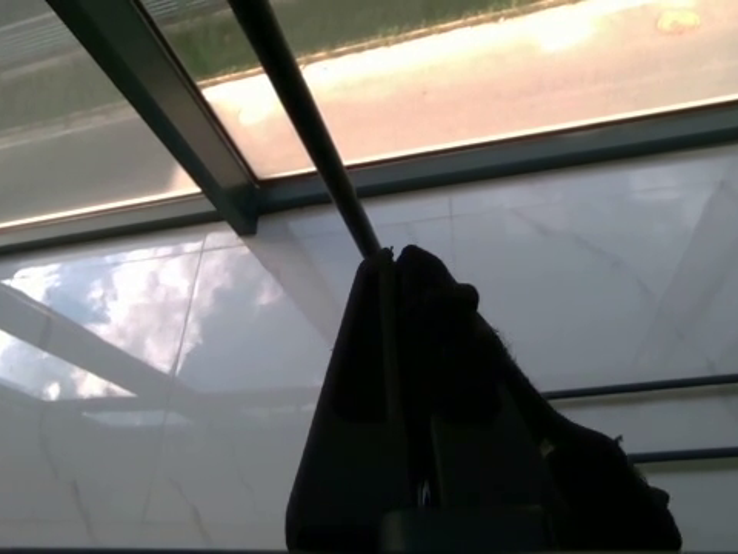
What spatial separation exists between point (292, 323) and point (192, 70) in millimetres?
698

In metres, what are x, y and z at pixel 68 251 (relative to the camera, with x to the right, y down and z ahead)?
(-1.065, -0.089, 1.728)

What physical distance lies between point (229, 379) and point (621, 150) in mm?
1227

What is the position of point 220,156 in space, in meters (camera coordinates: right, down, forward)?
(-0.421, -0.339, 1.398)

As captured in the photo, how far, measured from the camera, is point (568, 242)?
1.315 metres

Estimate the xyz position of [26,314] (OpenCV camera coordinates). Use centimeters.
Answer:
(-115.2, 12.7, 163.5)

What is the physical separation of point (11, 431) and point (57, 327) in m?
0.333

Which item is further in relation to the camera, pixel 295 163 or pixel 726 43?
pixel 295 163

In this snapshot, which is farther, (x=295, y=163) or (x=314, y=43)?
(x=295, y=163)

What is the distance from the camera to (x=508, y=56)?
1208 millimetres

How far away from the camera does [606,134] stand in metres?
1.384

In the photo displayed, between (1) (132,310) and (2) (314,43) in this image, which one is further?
(1) (132,310)

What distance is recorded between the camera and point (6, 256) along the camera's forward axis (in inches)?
70.62

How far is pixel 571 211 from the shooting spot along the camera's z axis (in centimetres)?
135.4

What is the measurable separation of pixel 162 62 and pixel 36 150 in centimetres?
57.7

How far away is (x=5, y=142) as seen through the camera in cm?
140.0

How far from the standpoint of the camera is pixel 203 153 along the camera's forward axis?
1327mm

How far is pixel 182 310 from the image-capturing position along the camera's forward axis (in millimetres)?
1496

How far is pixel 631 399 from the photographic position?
110.4 centimetres

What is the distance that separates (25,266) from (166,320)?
0.695 metres

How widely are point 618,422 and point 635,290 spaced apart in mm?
324
